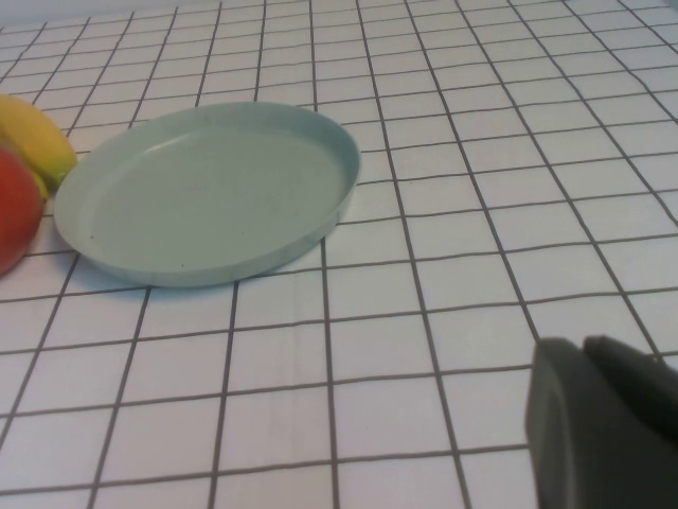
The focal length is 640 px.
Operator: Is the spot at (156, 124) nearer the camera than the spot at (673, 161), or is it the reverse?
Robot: The spot at (673, 161)
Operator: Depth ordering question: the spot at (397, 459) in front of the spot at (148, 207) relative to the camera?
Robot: Yes
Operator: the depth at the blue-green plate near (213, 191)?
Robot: 44.1 cm
